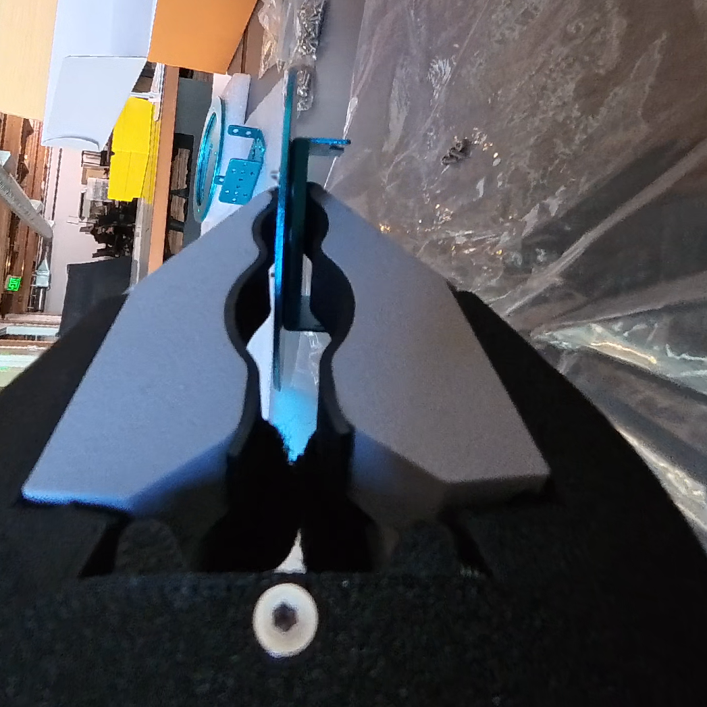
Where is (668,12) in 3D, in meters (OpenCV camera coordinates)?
(0.068, -0.075, 0.113)

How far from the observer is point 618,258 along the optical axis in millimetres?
129

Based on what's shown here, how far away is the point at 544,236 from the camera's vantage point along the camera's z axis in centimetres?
14.7

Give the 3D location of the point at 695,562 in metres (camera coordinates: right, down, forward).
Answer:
(0.035, 0.020, 0.068)

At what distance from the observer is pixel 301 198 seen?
0.383 feet

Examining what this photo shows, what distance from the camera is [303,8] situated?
0.969ft

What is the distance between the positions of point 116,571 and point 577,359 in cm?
11.4

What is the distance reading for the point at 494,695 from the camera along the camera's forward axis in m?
0.05

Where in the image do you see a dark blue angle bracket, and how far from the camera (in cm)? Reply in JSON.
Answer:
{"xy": [300, 172], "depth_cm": 11.5}

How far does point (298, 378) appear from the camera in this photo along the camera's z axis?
1.012 ft

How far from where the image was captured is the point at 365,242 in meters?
0.11

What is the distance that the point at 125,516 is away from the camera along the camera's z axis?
0.215 ft
